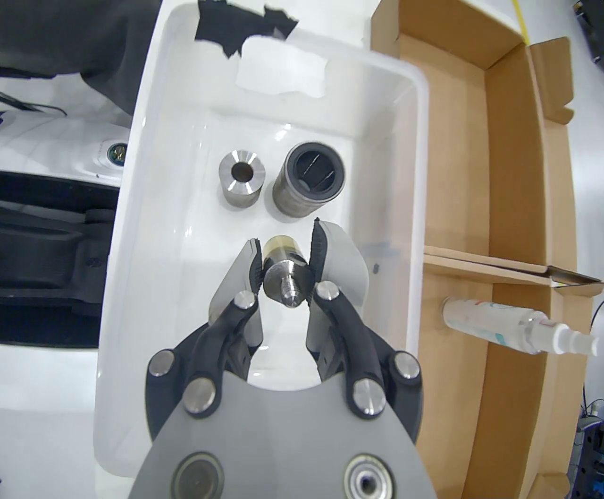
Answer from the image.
<question>The surface at (160, 362): less than 1in from camera? Yes or no?</question>
<answer>No.</answer>
<question>What's the camera's distance to the surface at (102, 244)? I need it in inches.</question>
<answer>The surface at (102, 244) has a depth from the camera of 18.4in.</answer>
<question>Is the surface at (396, 283) further away from the camera than the surface at (482, 292)? Yes or no?</question>
<answer>No.</answer>
<question>Answer this for the image: the surface at (277, 191) closer to the camera than the surface at (423, 331)? Yes or no?</question>
<answer>Yes.</answer>
